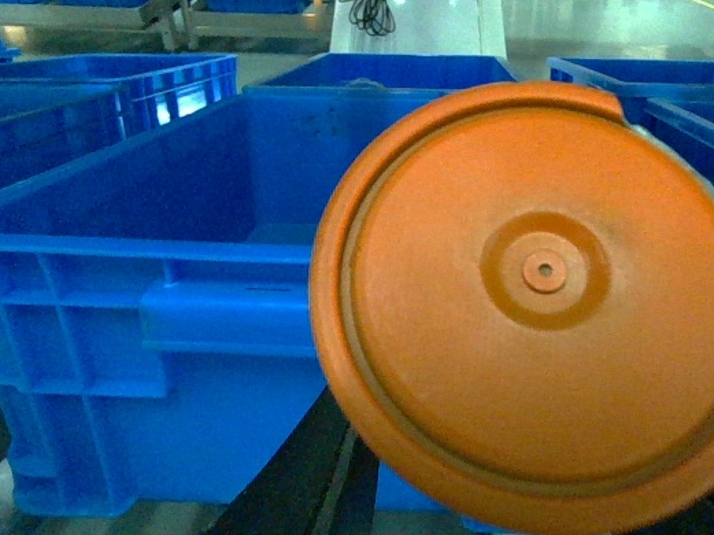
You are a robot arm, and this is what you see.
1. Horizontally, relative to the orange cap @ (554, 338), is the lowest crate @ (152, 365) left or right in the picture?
Left
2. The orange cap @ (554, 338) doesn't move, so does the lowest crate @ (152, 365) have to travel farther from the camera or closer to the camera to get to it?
Closer
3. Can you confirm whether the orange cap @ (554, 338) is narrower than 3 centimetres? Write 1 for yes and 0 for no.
0
